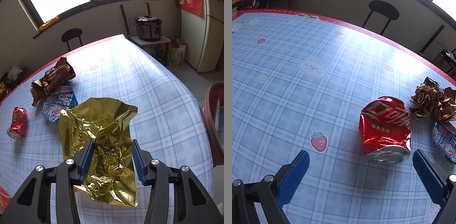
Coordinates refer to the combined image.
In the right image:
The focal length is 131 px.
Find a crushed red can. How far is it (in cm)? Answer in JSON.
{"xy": [385, 127], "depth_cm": 21.0}
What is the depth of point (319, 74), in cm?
24.2
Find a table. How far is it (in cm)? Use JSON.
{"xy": [281, 97], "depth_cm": 19.3}
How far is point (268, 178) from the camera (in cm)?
6.1
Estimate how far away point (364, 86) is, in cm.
27.0
